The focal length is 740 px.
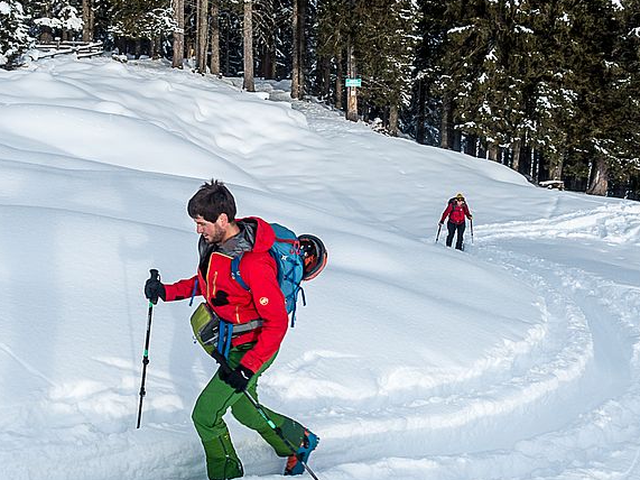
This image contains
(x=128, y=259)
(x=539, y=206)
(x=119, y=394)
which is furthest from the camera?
(x=539, y=206)

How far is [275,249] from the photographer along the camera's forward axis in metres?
4.51

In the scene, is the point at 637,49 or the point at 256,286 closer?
the point at 256,286

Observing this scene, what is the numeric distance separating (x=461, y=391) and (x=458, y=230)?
27.8 feet

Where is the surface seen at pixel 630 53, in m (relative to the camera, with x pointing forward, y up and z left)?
(28.08, 6.60, -10.63)

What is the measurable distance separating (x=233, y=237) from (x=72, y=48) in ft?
90.2

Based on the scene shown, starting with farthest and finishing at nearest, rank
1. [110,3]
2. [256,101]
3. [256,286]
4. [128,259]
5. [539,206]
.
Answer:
[110,3], [256,101], [539,206], [128,259], [256,286]

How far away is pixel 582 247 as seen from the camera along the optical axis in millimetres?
16641

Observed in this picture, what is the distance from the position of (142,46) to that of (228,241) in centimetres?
4181

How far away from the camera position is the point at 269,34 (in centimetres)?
3632

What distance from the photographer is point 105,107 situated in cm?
1792

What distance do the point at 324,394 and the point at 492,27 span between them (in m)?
25.4

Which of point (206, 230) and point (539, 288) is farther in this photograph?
point (539, 288)

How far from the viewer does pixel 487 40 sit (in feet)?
95.4

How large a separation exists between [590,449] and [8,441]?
4.27 metres

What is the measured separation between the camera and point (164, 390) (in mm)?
5624

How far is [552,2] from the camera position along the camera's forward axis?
91.4 ft

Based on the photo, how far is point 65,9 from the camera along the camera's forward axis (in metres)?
30.4

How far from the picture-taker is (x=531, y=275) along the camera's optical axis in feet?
40.8

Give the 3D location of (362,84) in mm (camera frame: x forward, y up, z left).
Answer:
(29067, 6009, -1549)

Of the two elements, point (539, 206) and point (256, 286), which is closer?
point (256, 286)

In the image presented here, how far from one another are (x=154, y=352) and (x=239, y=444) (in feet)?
3.35

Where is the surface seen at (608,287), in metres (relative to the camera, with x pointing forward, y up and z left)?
(11.91, -0.67, -4.12)
